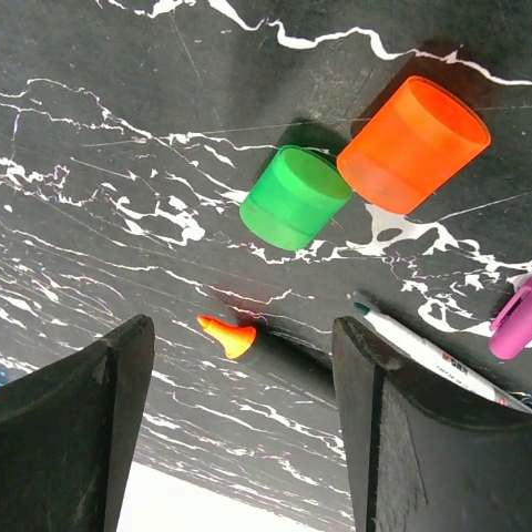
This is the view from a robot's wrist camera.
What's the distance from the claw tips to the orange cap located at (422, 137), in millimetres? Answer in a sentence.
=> The straight-line distance between the gripper tips and the orange cap located at (422, 137) is 75 mm.
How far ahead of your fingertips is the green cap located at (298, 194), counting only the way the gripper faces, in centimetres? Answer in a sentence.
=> The forward distance from the fingertips along the gripper's pointing direction to the green cap located at (298, 194) is 2.7 cm.
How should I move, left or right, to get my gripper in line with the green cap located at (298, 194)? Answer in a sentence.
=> With the gripper as reference, the green cap located at (298, 194) sits to the right.
